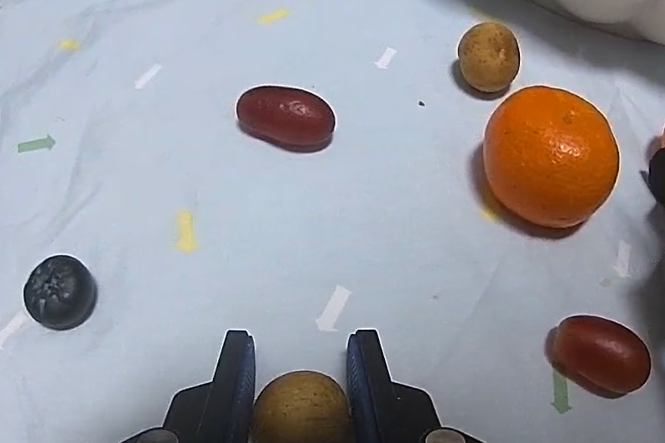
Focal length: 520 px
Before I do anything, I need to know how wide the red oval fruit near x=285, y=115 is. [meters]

0.019

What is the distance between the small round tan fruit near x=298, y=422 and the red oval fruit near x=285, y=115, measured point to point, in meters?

0.098

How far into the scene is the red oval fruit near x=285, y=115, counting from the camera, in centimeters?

16.5

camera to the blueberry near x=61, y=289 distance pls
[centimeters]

13.1

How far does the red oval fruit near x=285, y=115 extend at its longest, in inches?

1.3

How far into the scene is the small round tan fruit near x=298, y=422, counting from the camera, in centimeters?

10.4

